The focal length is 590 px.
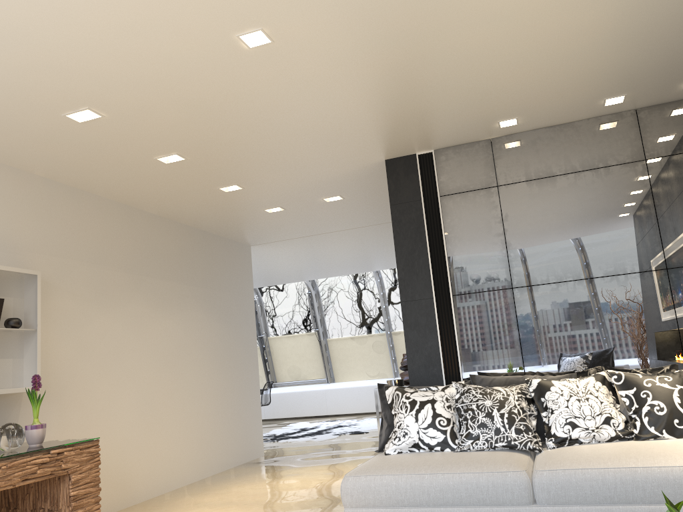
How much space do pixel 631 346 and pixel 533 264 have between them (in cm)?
95

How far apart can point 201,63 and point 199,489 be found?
4.36 metres

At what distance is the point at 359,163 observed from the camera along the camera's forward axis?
542 cm

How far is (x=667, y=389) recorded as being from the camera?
384 centimetres

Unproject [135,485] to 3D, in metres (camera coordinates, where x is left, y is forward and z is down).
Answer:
(1.93, 5.56, 2.16)

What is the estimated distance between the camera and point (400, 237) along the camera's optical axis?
525 centimetres

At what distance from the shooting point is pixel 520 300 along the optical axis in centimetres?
483

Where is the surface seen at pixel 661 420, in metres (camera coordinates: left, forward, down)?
(-2.02, 3.73, 1.04)

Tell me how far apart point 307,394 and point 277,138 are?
9571 millimetres

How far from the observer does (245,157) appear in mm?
5029

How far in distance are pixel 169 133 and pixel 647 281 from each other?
12.4 feet

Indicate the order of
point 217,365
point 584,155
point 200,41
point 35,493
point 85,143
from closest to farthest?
1. point 200,41
2. point 35,493
3. point 85,143
4. point 584,155
5. point 217,365

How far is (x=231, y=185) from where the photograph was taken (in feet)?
18.8

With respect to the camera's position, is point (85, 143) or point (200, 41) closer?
point (200, 41)

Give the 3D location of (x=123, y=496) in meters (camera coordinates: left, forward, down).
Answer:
(1.99, 5.38, 2.19)

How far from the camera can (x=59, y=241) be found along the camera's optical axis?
16.7 feet

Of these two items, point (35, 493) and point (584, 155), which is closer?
point (35, 493)

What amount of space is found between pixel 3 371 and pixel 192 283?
113 inches

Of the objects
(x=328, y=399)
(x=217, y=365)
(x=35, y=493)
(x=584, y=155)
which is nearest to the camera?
(x=35, y=493)

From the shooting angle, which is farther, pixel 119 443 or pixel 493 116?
pixel 119 443

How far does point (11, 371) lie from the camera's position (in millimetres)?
4269

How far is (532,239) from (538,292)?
442 mm

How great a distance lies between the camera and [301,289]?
1362 cm
